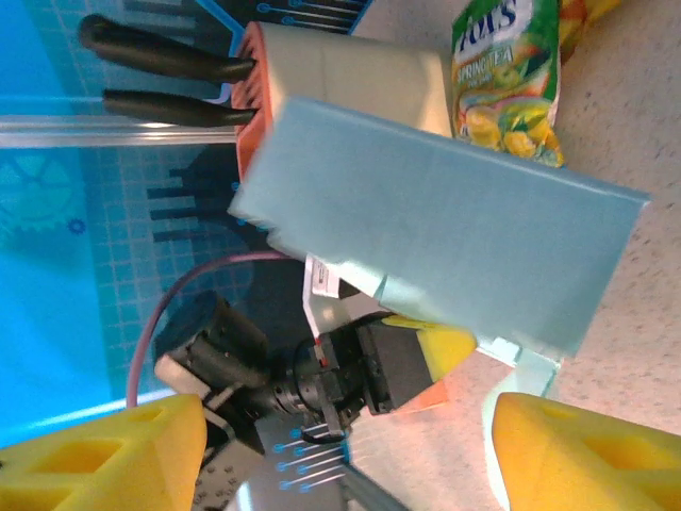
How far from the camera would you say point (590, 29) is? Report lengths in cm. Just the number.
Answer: 28.6
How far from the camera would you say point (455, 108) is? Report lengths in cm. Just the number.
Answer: 37.5
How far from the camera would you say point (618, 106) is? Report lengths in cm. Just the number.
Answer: 27.6
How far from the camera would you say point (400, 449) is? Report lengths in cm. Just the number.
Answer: 62.2
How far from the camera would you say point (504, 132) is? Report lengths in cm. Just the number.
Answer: 31.2
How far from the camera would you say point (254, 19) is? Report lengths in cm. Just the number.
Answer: 57.5
